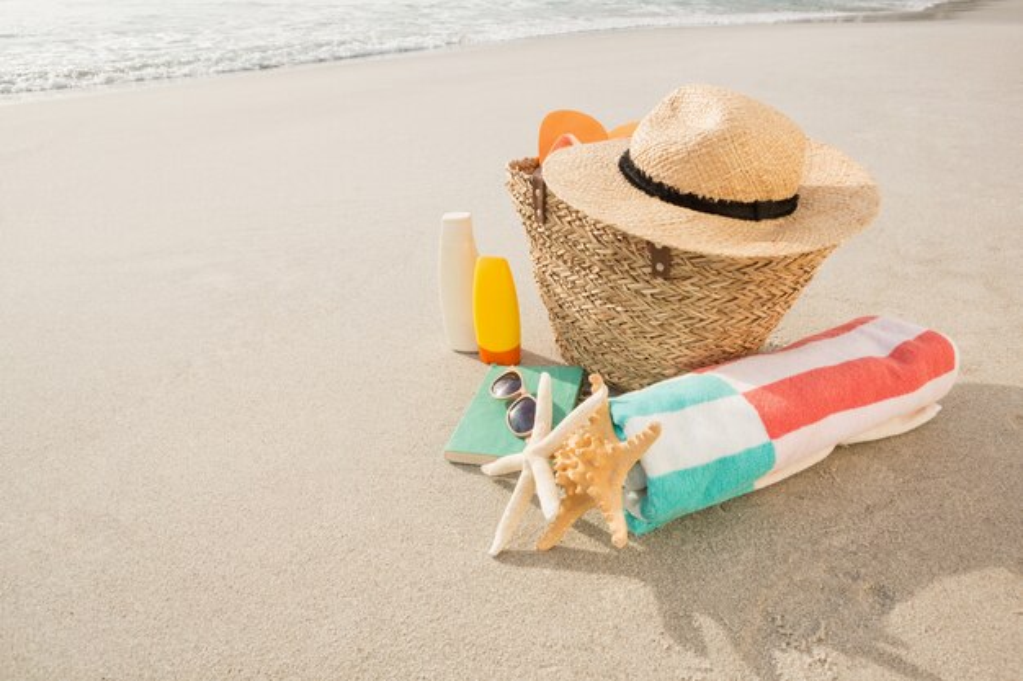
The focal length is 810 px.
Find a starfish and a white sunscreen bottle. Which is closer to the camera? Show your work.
Starfish: pixel (540, 459), depth ≈ 79.9 cm
White sunscreen bottle: pixel (458, 280), depth ≈ 109.3 cm
Comparison: 79.9 < 109.3
Closer: starfish
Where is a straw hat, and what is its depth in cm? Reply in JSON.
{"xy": [716, 180], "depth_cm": 83.7}
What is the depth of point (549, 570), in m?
0.808
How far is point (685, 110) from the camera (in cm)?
90.3
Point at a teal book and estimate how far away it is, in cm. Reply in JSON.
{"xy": [492, 410], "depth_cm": 97.5}
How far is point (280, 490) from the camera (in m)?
0.910
